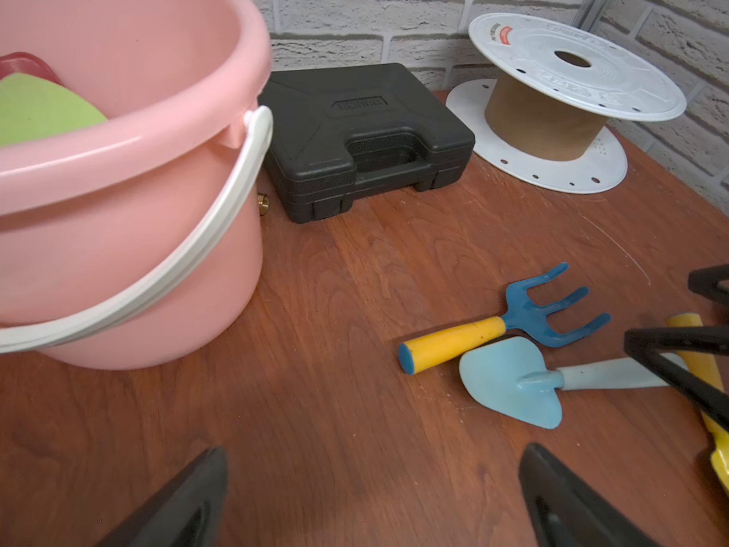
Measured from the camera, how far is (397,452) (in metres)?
0.222

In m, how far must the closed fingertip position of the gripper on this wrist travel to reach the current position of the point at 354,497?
0.143

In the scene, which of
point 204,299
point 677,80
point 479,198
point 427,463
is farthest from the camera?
point 677,80

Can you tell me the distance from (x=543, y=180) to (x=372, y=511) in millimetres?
424

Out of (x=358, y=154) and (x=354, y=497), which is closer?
(x=354, y=497)

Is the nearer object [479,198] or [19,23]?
[19,23]

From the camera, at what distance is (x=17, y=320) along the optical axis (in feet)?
0.437

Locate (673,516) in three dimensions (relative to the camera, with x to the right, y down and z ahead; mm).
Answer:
(232, 171, 217)

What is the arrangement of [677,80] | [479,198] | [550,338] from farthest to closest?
[677,80]
[479,198]
[550,338]

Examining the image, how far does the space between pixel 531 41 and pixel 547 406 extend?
0.471m

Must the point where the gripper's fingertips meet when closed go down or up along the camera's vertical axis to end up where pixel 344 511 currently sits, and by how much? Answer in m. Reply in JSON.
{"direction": "down", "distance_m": 0.095}

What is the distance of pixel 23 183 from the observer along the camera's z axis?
8.5 cm

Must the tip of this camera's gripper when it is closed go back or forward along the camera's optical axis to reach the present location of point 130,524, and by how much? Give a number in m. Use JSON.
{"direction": "back", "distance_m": 0.029}

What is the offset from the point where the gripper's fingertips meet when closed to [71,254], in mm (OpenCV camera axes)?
(-108, -59, 20)

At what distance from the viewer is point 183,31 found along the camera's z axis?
20.9 centimetres

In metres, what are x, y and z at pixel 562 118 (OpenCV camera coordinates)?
(0.264, -0.193, 0.403)

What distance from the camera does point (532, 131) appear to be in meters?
0.432

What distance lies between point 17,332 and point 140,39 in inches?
7.74

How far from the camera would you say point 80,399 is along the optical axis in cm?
21.9

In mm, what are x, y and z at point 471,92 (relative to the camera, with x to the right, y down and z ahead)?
(185, -292, 530)

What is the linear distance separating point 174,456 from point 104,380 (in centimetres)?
7.7

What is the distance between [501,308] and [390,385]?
0.137 metres

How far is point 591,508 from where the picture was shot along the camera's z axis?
0.204 ft

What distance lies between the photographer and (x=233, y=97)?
121mm

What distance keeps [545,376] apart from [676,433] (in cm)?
12.6

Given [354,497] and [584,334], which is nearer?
[354,497]

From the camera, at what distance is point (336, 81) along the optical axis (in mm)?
380
